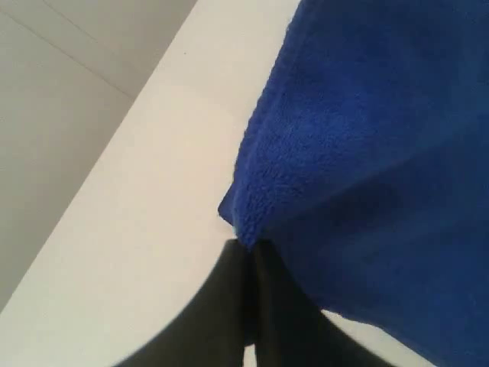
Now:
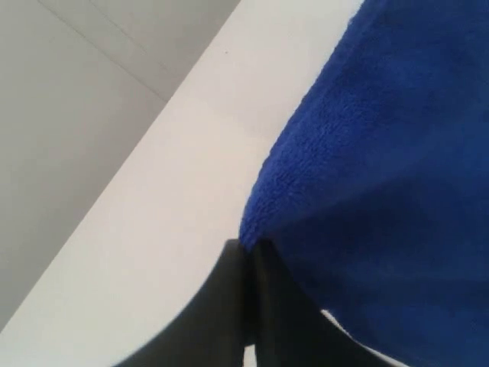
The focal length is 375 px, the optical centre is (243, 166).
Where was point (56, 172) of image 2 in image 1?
[33, 175]
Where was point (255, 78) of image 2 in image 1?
[216, 77]
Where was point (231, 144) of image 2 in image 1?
[197, 139]
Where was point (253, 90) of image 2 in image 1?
[214, 88]
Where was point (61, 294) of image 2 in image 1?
[47, 288]
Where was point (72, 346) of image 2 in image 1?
[60, 334]
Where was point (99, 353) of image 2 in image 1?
[87, 337]
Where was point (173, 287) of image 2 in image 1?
[150, 272]
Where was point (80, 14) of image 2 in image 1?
[47, 21]
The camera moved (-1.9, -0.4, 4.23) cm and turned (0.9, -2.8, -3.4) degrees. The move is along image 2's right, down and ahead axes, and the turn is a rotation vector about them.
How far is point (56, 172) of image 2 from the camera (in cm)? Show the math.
Same point in image 1: (33, 175)
Lens distortion: small
Corrected for the turn = (33, 175) rotated by (-0.9, 2.8, 3.4) degrees = (56, 169)
Parallax in y = 169 - 172 = -3 px, too small to triangulate
Depth: about 71.0 cm
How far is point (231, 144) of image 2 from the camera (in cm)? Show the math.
Same point in image 1: (197, 139)
Lens distortion: small
Corrected for the turn = (197, 139) rotated by (-0.9, 2.8, 3.4) degrees = (217, 143)
Parallax in x = 217 - 231 = -14 px
Pixels from centre = 217 - 243 = -26 px
Depth = (focal length * move right - pixels from centre * move ahead) / parallax = (375 * (-1.9) - (-26) * 4.23) / (-14) = (-712.5 - (-109.98)) / (-14) = -602.52 / (-14) = 43.0 cm
